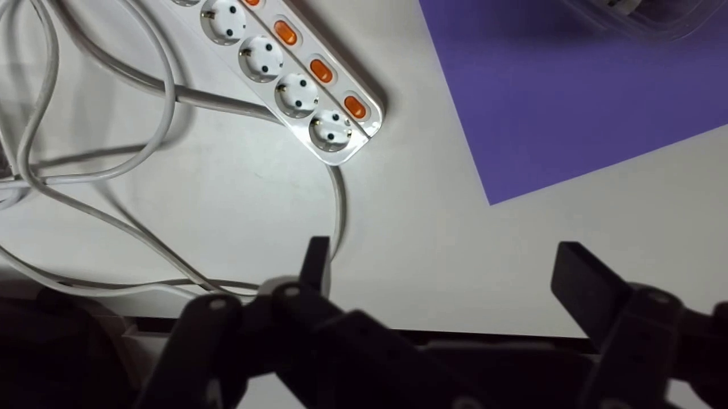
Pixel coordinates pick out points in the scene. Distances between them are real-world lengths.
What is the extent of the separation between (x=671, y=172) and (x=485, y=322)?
0.245 m

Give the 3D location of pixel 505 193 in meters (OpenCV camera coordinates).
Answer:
(0.141, -0.013, 0.424)

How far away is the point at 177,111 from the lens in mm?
419

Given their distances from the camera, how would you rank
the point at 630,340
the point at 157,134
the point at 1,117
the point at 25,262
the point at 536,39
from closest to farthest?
1. the point at 630,340
2. the point at 536,39
3. the point at 157,134
4. the point at 1,117
5. the point at 25,262

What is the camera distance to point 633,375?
0.078m

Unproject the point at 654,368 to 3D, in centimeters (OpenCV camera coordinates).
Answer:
(5.6, 3.2, 8.2)

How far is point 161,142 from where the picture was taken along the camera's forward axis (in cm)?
40.1

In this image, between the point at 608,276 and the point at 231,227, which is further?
the point at 231,227

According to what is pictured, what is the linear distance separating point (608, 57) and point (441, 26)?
0.149m

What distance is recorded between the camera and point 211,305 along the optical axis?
4.15 inches

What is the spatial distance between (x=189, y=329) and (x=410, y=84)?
13.20 inches

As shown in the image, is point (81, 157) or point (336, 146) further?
point (81, 157)

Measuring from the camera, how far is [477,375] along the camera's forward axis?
87 millimetres

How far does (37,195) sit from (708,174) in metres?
0.701

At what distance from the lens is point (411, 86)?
39.0 centimetres

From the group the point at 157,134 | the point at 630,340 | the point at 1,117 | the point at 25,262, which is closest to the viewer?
the point at 630,340

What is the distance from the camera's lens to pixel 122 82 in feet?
1.351

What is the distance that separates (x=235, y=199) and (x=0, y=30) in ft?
0.888

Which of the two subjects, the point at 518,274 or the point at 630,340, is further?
the point at 518,274

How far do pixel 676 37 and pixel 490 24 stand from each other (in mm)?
152

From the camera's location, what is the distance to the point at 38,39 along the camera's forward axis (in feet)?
1.326

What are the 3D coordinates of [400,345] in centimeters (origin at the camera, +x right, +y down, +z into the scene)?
(0.7, 2.9, 8.8)

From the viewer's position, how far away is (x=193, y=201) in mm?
459
